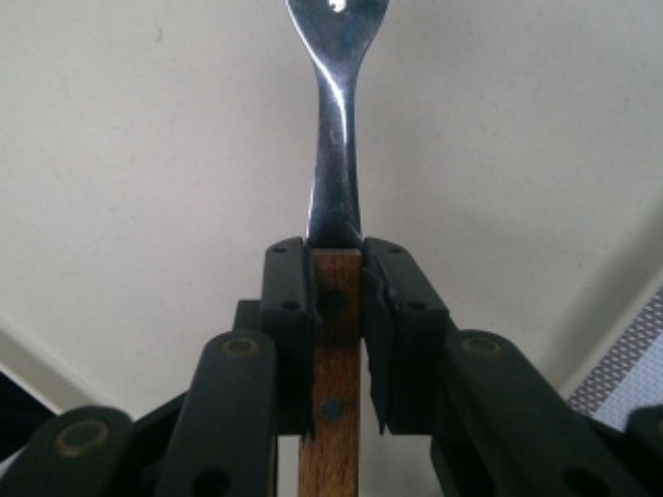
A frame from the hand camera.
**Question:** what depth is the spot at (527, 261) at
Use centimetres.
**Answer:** 13.9 centimetres, roughly.

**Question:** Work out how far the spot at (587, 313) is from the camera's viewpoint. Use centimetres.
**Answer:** I'd say 13.8 centimetres.

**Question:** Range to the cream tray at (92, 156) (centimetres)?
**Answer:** Estimated at 16.2 centimetres.

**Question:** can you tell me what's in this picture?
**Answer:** a black gripper is holding a piece of cutlery upright in view over a pale, cream-coloured tray.

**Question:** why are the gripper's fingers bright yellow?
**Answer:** they're not yellow, they're black

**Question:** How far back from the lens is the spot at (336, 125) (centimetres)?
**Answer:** Somewhere near 9.1 centimetres.

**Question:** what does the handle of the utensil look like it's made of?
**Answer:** the handle looks like it's made of brown wood.

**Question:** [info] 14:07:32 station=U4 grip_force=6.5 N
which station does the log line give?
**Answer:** the log line gives the station as U4.

